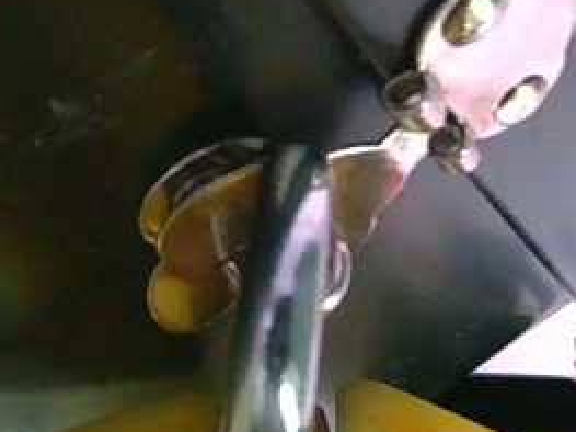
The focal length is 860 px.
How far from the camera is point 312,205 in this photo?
0.065 meters

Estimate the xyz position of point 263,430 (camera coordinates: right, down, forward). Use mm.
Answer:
(-2, 14, 60)

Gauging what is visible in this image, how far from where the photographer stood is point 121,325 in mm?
85

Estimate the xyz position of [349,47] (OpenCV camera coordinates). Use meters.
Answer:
(0.005, -0.013, 0.065)

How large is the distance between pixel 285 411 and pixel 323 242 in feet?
0.041

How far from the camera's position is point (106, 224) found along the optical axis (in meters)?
0.069

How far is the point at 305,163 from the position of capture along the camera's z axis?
0.066 metres

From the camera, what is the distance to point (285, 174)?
0.214 feet

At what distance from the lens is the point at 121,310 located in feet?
0.269

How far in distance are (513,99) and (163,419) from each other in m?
0.045

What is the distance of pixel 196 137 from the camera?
65 mm

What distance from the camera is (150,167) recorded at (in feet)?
0.215

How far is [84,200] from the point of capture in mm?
65

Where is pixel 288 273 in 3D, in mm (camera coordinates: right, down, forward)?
(0, 4, 63)
